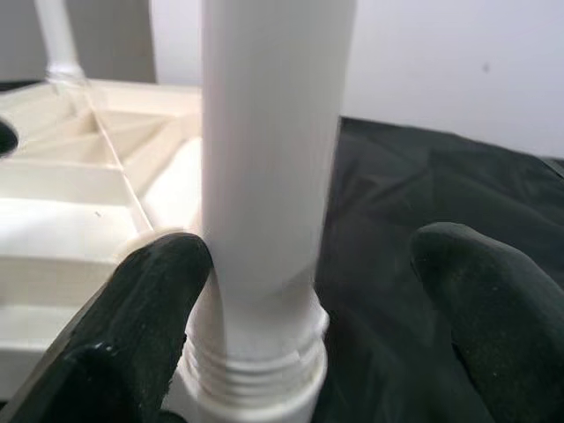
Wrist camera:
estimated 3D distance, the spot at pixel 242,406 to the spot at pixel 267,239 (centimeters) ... 5
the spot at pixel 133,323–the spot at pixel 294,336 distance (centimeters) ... 6
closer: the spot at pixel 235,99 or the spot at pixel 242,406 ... spot at pixel 235,99
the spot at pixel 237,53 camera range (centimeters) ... 8
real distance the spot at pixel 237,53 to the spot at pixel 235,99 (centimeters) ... 1
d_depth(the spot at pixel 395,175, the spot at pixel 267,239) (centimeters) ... 28
